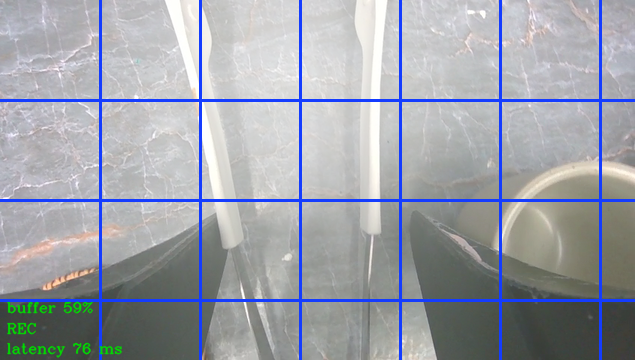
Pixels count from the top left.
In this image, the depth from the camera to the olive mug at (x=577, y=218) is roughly 13 centimetres.
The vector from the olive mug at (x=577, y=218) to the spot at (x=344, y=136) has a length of 10 centimetres.
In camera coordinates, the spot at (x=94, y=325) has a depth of 6 centimetres.
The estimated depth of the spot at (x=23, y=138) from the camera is 16 centimetres.
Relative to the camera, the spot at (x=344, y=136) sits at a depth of 16 centimetres.
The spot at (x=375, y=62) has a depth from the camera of 15 centimetres.
